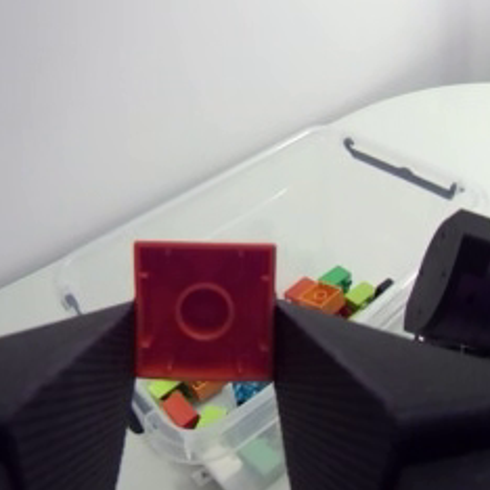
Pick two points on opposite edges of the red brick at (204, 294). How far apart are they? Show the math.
Real size ≈ 3.1 cm
Edge pixels: (204, 243), (204, 380)
Size in the image = 380 − 243 = 137 px
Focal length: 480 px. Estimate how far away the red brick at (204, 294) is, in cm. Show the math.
Depth = focal length × real size ÷ size in the image = 480 × 3.1 ÷ 137 = 10.9 cm
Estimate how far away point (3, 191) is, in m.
0.567
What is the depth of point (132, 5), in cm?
56.5
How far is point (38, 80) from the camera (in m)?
0.540
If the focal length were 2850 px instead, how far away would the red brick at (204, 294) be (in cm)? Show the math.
Depth = focal length × real size ÷ size in the image = 2850 × 3.1 ÷ 137 = 64.5 cm
